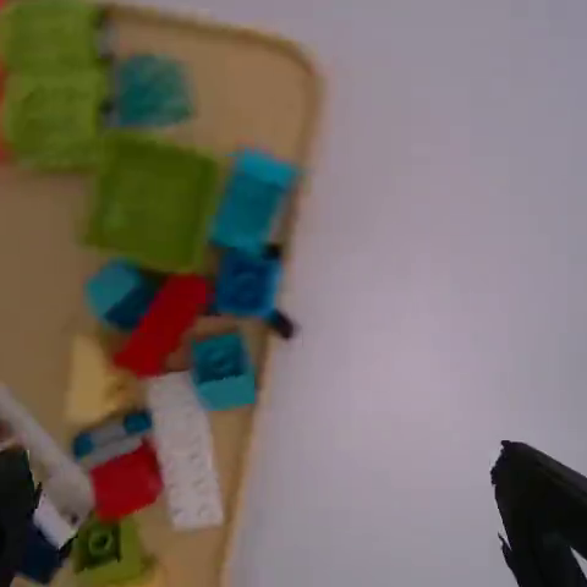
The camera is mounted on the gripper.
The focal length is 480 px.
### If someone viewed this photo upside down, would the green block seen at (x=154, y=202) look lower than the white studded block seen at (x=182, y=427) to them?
yes

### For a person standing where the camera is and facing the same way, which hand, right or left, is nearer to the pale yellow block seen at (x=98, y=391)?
left

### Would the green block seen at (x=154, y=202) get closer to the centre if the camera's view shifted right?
no

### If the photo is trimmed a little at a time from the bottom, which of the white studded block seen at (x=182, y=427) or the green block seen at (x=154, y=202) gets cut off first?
the white studded block

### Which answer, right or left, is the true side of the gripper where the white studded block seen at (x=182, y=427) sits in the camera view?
left

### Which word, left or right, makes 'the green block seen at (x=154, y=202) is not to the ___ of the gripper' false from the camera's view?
left

